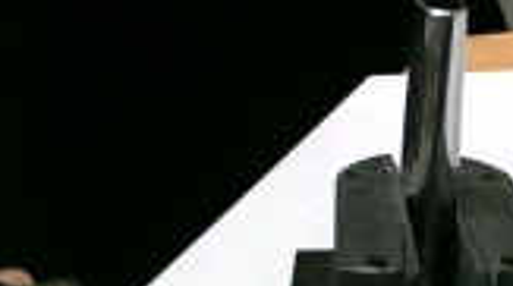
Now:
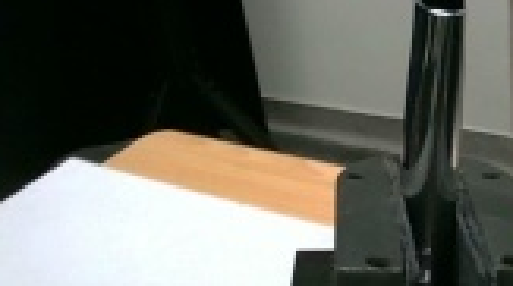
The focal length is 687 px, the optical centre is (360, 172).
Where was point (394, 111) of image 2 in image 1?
out of view
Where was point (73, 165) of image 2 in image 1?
[372, 81]
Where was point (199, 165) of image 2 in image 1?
[491, 56]
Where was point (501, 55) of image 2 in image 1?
out of view
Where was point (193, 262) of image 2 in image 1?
out of view
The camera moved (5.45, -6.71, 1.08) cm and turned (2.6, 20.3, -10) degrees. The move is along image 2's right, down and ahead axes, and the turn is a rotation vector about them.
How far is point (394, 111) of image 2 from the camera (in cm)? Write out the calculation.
Match in image 1: out of view, so can't triangulate
Estimated depth ≈ 172.5 cm
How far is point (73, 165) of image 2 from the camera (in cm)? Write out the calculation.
Match in image 1: (372, 81)
Lens distortion: small
With the camera's turn undone = (372, 81) rotated by (-2.6, -20.3, 10) degrees = (136, 90)
Disparity in y = 90 - 165 = -75 px
Pixels from centre = 90 - 172 = -82 px
Depth = (focal length × move down - pixels from centre × move ahead) / disparity = (687 × (-6.71) - (-82) × 1.08) / (-75) = (-4609.77 - (-88.56)) / (-75) = -4521.21 / (-75) = 60.3 cm
